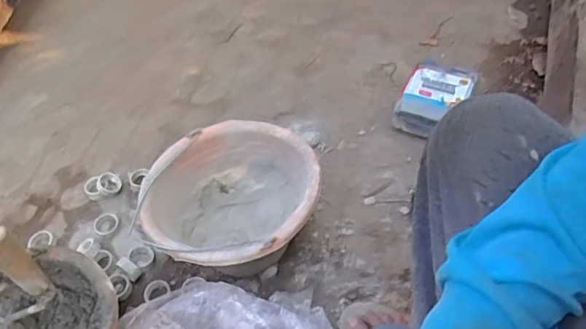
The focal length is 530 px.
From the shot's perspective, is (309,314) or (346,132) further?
(346,132)

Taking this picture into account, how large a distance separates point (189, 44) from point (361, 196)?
582 mm

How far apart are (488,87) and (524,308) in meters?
0.804

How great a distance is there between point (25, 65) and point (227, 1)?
1.620 feet

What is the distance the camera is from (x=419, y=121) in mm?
973

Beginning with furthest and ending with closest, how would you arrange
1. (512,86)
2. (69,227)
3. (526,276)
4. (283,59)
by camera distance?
(283,59) > (512,86) > (69,227) > (526,276)

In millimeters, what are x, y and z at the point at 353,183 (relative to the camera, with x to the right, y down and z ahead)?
(109, 35, 948)

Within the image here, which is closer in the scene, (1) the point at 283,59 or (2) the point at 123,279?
(2) the point at 123,279

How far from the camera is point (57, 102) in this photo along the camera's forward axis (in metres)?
1.144

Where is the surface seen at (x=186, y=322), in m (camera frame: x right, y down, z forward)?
(-0.149, 0.223, 0.742)

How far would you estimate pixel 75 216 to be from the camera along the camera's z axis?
0.958m

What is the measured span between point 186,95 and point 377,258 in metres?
0.534

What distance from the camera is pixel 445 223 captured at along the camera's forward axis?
1.542 feet

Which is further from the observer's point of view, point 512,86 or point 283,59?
point 283,59

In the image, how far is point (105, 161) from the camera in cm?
104.6

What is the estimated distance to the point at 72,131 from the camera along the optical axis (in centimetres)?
108.4

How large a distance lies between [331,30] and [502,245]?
93.1 cm

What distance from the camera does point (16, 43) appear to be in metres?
1.180

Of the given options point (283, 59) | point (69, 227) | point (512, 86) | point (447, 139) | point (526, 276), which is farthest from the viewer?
point (283, 59)

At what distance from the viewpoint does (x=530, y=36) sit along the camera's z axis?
1111 millimetres

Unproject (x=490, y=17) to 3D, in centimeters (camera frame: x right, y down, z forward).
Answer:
(43.8, -32.6, 117.5)

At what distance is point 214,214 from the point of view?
910mm

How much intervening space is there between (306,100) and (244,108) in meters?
0.129
